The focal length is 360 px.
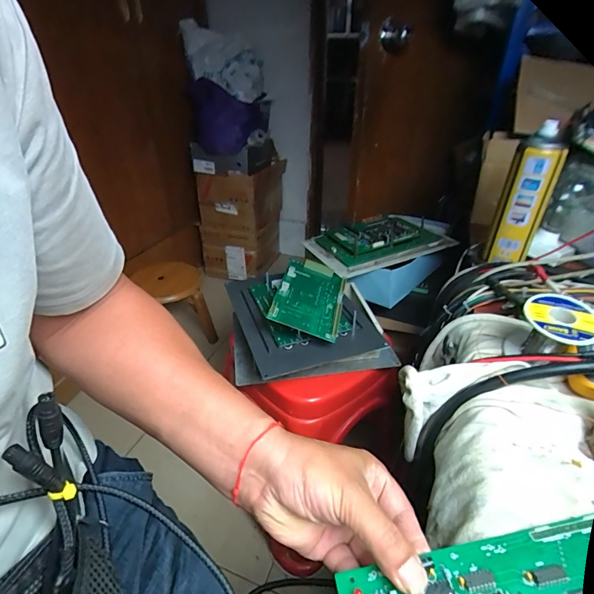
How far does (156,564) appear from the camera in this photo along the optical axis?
30.3cm

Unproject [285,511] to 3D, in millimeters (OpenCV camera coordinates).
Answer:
(-8, 148, 252)

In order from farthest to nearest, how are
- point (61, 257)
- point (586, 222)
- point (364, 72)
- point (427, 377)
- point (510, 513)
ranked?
1. point (364, 72)
2. point (586, 222)
3. point (427, 377)
4. point (510, 513)
5. point (61, 257)

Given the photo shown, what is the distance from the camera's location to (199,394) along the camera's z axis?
283 mm

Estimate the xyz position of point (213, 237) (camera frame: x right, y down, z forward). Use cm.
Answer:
(-38.2, -27.0, 166.5)

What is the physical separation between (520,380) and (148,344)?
0.339 meters

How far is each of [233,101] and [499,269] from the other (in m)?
1.171

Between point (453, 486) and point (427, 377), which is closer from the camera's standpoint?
point (453, 486)

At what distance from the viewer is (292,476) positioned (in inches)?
9.74

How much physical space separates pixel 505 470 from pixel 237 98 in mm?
1427

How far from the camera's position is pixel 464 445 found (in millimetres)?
323

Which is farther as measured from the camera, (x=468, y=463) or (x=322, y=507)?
(x=468, y=463)

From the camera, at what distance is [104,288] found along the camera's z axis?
0.933 feet

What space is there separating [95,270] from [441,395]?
335 millimetres

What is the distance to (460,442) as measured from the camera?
1.085 feet

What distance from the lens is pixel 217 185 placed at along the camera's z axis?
148.9cm

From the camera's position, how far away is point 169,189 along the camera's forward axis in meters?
1.517

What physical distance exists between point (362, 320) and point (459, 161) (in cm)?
67.2

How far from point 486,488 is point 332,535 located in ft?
0.398

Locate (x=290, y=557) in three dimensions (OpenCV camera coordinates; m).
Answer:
(-0.014, 0.559, 0.783)

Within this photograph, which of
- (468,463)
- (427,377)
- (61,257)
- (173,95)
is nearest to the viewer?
(61,257)

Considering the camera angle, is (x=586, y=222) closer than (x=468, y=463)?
No

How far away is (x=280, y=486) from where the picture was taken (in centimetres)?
24.8
